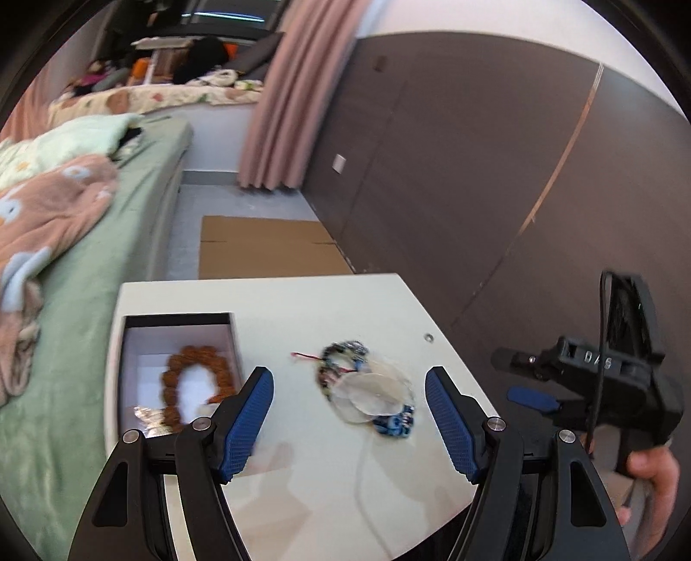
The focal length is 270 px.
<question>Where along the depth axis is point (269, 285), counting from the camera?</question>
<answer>34.4 centimeters</answer>
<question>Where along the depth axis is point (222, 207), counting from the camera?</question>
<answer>128.2 centimeters</answer>
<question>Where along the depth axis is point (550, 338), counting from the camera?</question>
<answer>50.4 centimeters</answer>
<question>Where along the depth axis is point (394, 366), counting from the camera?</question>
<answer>31.7 centimeters</answer>
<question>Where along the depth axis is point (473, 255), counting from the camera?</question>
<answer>69.5 centimeters</answer>
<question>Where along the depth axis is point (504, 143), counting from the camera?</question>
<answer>54.9 centimeters</answer>
